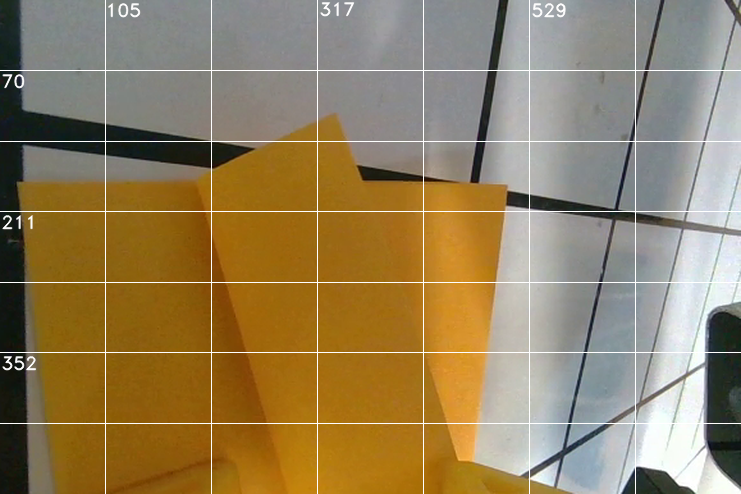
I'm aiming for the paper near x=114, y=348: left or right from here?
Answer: left
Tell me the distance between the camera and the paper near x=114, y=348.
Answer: 0.073 metres
